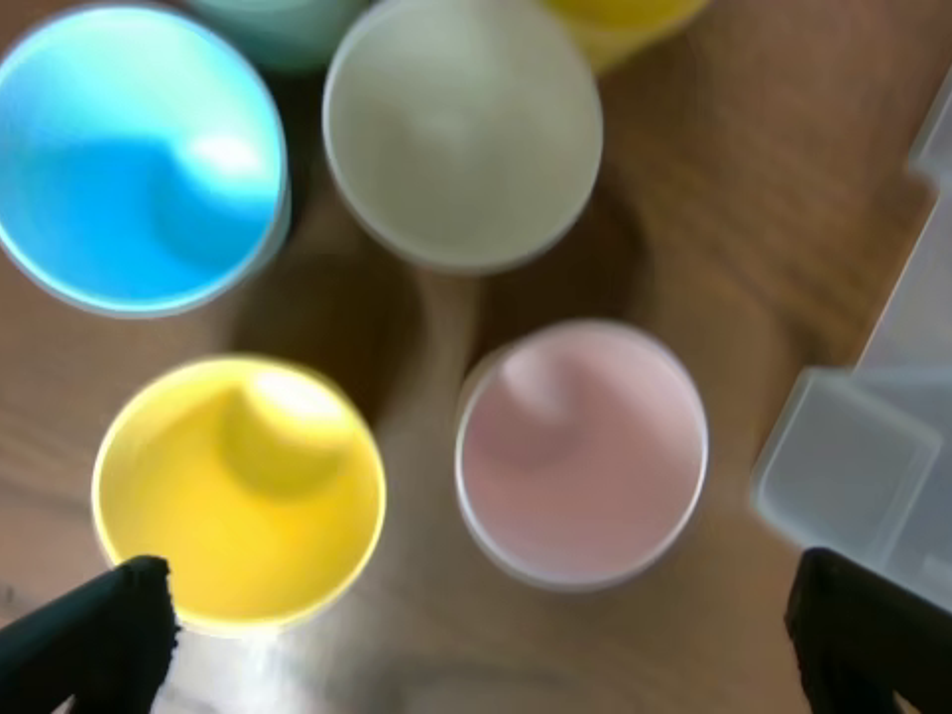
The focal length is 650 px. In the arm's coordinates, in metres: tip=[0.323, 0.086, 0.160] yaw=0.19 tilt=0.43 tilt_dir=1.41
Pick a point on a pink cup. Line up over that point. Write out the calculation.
Pink cup: at (580, 439)
Spot straight below the gripper: (401, 417)
Gap right in the picture ≈ 0.073 m
Gap up in the picture ≈ -0.008 m
Picture right, in the arm's axes = (cos(yaw), sin(yaw)) = (cos(0.19), sin(0.19)) = (0.982, 0.189)
Picture up, in the arm's axes = (-sin(yaw), cos(yaw)) = (-0.189, 0.982)
Move = gap right × picture right + gap up × picture up = 0.073 × (0.982, 0.189) + (-0.008) × (-0.189, 0.982) = (0.073, 0.006) m
Target = tip + move = (0.323, 0.086) + (0.073, 0.006) = (0.396, 0.092) m
Distance to move = √(0.073² + 0.006²) = 0.073 m
Lined up before moving (within 0.02 m)? 0.073 ≥ 0.02, so no
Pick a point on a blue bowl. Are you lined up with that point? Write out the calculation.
Blue bowl: at (131, 155)
Spot straight below the gripper: (401, 417)
Gap right in the picture ≈ -0.094 m
Gap up in the picture ≈ 0.097 m
Picture right, in the arm's axes = (cos(yaw), sin(yaw)) = (cos(0.19), sin(0.19)) = (0.982, 0.189)
Picture up, in the arm's axes = (-sin(yaw), cos(yaw)) = (-0.189, 0.982)
Move = gap right × picture right + gap up × picture up = -0.094 × (0.982, 0.189) + 0.097 × (-0.189, 0.982) = (-0.111, 0.077) m
Target = tip + move = (0.323, 0.086) + (-0.111, 0.077) = (0.212, 0.163) m
Distance to move = √((-0.111)² + 0.077²) = 0.135 m
Lined up (within 0.02 m)? 0.135 ≥ 0.02, so no
